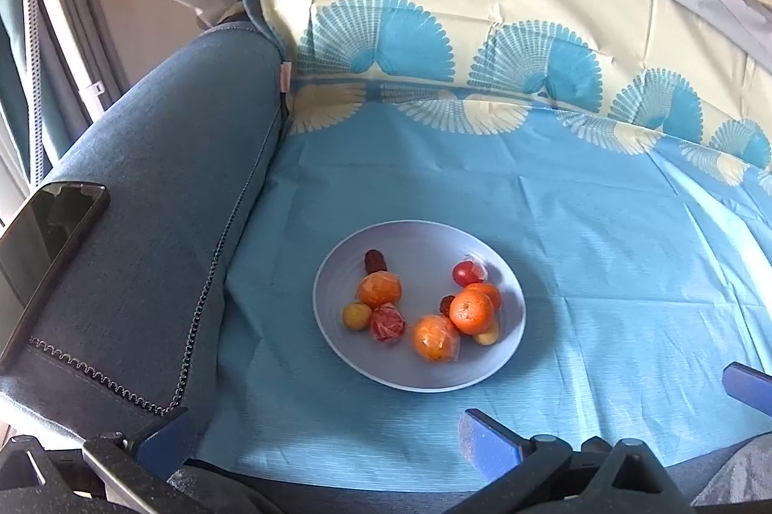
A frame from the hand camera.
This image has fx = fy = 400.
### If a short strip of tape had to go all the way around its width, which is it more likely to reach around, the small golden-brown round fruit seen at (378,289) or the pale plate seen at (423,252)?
the small golden-brown round fruit

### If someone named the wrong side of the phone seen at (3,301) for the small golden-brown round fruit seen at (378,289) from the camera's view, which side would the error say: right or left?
left

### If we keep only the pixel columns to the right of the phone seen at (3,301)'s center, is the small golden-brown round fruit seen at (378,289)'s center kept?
yes

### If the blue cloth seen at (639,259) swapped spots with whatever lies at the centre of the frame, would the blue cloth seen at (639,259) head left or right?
left

